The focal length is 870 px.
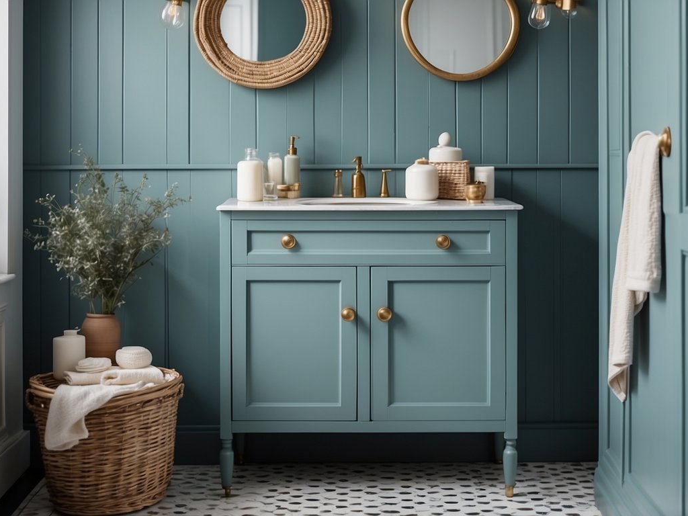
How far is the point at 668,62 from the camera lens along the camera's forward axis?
1.97 m

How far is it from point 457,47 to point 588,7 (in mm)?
491

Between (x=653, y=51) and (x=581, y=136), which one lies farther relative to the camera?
(x=581, y=136)

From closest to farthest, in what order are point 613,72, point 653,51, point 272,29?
point 653,51, point 613,72, point 272,29

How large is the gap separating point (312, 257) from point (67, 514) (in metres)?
1.06

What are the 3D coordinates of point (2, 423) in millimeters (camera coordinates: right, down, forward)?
(-1119, 543, 2894)

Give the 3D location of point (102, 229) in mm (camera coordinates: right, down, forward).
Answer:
(-784, -93, 2854)

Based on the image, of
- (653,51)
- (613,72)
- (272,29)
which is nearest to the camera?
(653,51)

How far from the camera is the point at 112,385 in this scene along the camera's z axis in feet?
8.43

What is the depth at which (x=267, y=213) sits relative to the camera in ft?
8.81

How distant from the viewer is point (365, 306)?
2.71 m

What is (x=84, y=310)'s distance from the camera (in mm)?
3152

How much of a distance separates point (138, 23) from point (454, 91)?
1140 millimetres

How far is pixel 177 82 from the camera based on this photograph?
10.2 feet

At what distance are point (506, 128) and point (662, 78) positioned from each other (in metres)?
1.08

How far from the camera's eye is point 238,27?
3.05 metres

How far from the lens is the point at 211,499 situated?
2.79 metres

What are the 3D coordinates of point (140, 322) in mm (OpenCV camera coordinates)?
(-731, 233, 3147)

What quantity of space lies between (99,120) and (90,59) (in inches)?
8.5

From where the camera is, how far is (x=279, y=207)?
2649mm

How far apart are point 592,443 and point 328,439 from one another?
0.97 metres

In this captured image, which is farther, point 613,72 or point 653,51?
point 613,72
